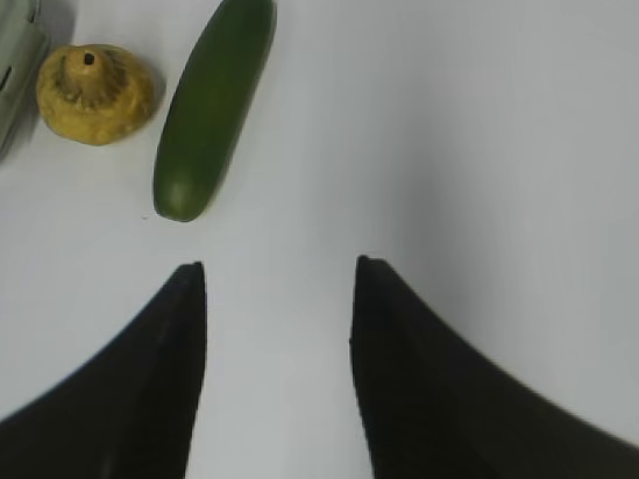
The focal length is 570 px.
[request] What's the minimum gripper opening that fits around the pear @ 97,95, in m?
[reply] 0.078 m.
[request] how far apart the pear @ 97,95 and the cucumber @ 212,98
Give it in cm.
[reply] 7.2 cm.
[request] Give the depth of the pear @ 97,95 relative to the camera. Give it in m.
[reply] 0.357 m.
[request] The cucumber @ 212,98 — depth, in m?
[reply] 0.374 m.
